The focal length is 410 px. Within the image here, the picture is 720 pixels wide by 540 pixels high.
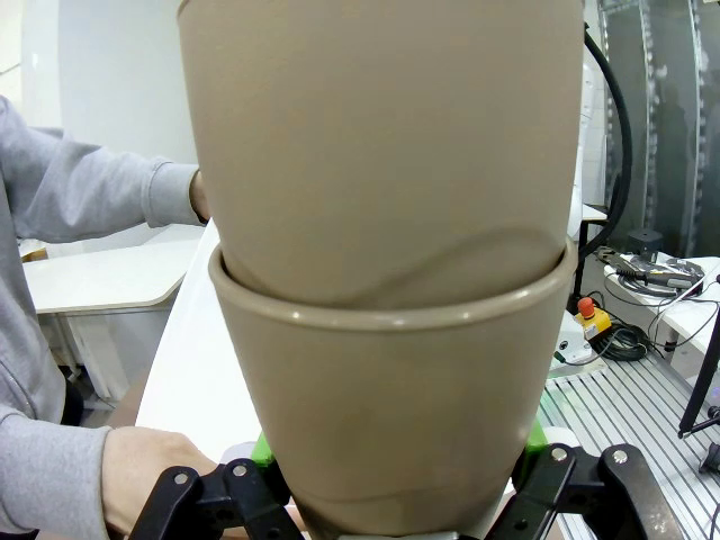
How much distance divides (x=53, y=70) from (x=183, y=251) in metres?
1.09

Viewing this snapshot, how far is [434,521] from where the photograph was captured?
8.8cm

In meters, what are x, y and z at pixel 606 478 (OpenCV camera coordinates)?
(0.060, 0.049, 0.079)

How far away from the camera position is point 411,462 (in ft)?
0.25

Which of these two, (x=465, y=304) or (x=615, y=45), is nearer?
(x=465, y=304)

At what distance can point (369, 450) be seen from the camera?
0.246ft

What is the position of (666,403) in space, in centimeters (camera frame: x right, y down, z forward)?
(61.7, 25.4, 64.0)

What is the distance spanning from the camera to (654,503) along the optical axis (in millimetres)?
64

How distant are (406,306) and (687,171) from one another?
3646mm

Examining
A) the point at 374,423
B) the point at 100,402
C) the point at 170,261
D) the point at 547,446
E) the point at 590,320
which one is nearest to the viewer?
the point at 374,423

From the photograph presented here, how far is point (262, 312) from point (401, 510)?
0.187 feet

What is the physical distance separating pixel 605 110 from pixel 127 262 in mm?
4302

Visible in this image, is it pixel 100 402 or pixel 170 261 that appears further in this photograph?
pixel 100 402

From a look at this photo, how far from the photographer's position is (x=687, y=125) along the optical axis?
2.35 meters

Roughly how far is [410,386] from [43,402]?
722 mm

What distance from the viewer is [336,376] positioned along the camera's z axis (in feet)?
0.22

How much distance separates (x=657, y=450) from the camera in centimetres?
53.8

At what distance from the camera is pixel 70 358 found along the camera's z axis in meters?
2.03

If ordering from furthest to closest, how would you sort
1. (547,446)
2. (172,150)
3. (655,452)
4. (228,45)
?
(172,150), (655,452), (547,446), (228,45)

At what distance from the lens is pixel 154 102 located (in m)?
2.31

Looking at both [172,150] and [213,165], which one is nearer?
[213,165]

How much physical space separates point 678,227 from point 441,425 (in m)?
3.72

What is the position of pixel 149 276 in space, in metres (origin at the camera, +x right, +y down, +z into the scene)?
(-0.679, -0.006, 1.176)
